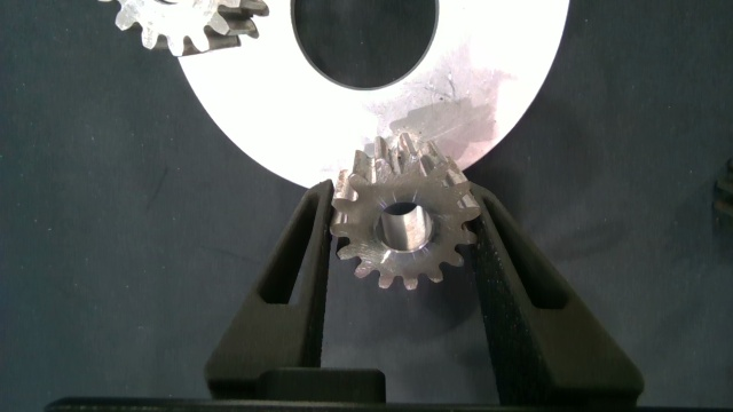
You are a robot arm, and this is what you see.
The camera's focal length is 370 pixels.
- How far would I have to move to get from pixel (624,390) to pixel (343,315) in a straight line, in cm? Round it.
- 14 centimetres
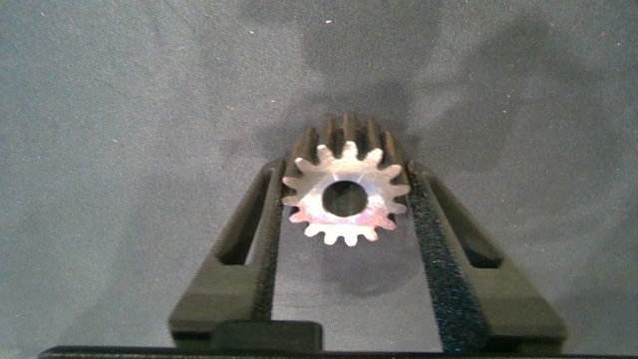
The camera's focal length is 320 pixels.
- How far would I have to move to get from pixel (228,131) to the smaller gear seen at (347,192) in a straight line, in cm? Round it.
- 5 centimetres
